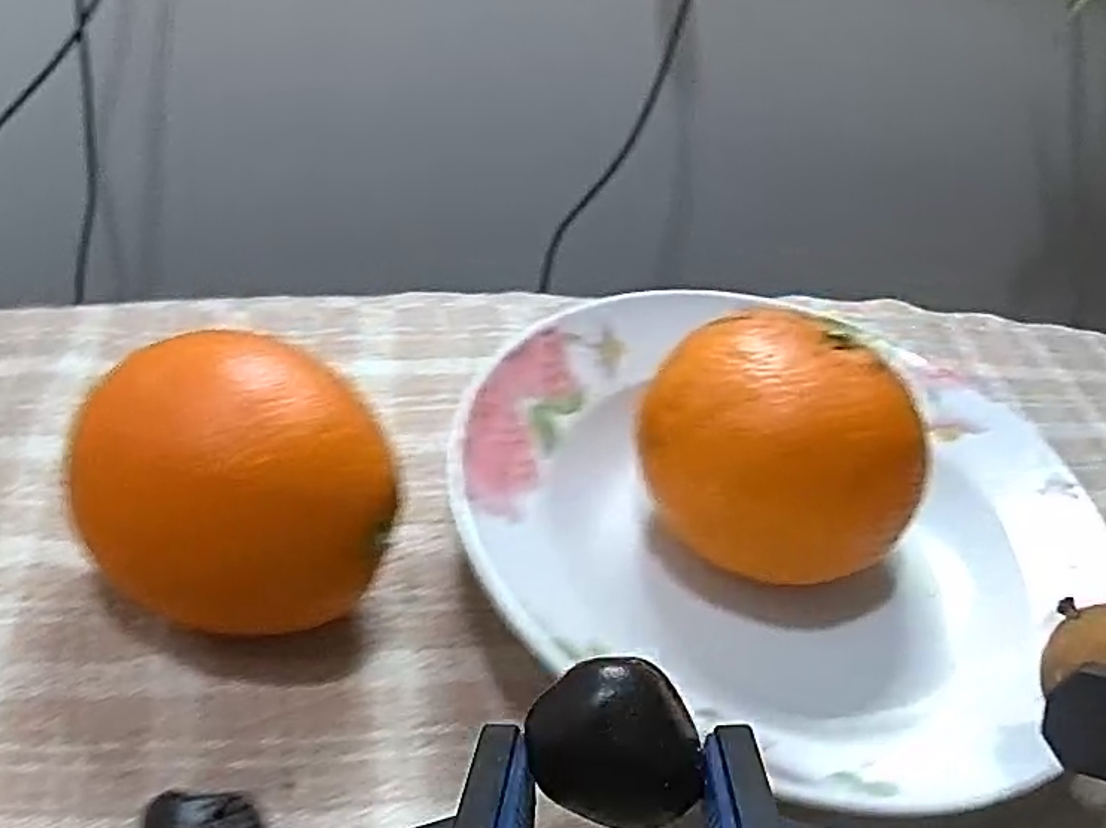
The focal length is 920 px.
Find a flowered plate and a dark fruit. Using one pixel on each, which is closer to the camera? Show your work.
Flowered plate: pixel (993, 553), depth: about 24.5 cm
Dark fruit: pixel (611, 743), depth: about 11.2 cm
Depths: 11.2 < 24.5
Closer to the camera: dark fruit
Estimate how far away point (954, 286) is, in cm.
57.5
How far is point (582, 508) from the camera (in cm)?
23.0
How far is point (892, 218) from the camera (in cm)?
52.5
